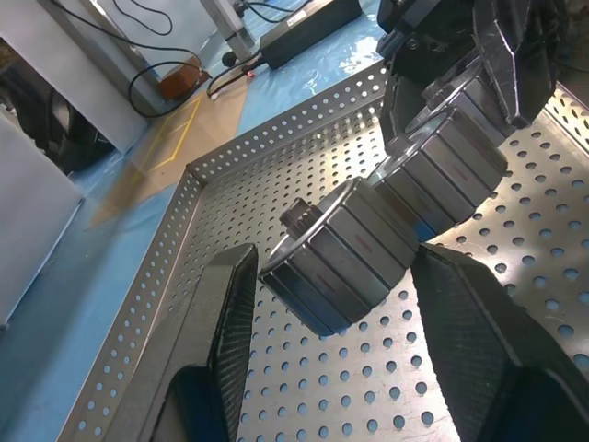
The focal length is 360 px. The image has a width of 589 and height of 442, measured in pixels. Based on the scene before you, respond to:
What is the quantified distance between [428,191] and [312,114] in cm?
37.5

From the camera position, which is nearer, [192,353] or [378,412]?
[192,353]

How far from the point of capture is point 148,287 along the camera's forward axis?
1.250ft

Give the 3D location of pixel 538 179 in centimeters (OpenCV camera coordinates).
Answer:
(16.1, -2.8, 23.3)

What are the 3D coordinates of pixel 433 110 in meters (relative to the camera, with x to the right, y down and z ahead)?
(0.045, -0.036, 0.115)

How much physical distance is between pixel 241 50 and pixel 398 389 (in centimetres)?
91.2

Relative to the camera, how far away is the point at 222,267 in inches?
3.50

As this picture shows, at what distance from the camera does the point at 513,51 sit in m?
0.095

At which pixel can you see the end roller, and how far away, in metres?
[345,254], 0.082 metres

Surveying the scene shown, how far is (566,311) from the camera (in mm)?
174

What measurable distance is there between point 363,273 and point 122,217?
62.4cm

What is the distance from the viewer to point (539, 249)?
202 mm

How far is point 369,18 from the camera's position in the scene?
2.102ft

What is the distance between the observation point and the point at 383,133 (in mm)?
155

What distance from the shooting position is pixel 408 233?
3.42 inches

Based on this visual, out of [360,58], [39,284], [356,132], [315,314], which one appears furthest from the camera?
[39,284]

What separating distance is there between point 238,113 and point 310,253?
2.060 ft
